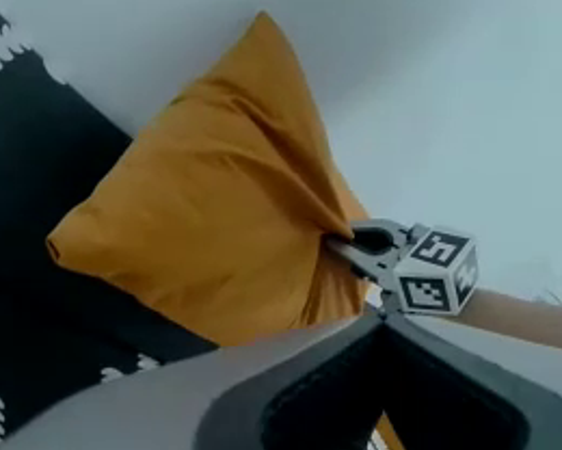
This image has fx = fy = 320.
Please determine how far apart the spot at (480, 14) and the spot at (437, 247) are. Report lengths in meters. 0.442 meters.
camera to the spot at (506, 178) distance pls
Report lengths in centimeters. 69.7 centimeters.
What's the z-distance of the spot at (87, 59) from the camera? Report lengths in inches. 15.7 inches.
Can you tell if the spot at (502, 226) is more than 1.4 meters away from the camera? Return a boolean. False
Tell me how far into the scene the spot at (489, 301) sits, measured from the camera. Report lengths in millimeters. 335 millimeters.
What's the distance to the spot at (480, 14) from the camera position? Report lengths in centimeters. 42.0 centimeters.
